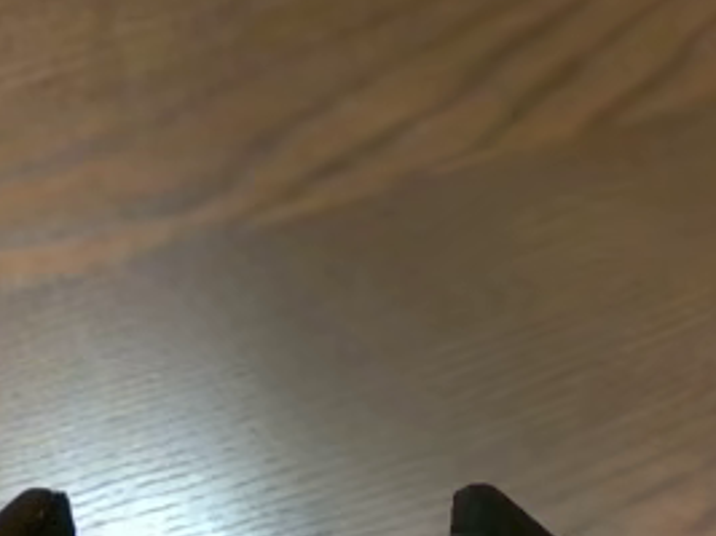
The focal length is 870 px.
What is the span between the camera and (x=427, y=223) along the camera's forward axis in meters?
0.35

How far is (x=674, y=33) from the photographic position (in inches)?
14.04

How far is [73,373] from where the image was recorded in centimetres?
34.6

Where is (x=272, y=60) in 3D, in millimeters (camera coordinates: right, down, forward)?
(-34, -81, 337)

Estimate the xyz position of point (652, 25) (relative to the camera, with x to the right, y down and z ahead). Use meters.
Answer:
(0.114, -0.096, 0.355)

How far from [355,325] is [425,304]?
30 millimetres

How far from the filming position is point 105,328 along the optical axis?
34.4 centimetres

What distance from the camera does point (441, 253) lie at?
14.10 inches

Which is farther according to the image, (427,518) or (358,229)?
(427,518)

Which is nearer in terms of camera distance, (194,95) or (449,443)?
(194,95)

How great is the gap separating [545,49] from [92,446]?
0.796 feet

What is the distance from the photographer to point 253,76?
0.34 m

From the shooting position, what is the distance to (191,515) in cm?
36.2

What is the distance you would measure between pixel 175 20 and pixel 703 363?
0.26 m

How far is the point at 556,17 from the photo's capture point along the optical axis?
13.75 inches

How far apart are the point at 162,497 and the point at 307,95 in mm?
176

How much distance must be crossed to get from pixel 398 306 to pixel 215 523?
0.390 ft

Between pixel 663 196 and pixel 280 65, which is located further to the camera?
pixel 663 196

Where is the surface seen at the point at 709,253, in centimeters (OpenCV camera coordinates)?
(14.1, -0.6, 37.3)

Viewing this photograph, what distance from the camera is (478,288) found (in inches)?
14.27

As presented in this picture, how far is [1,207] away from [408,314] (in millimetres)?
170
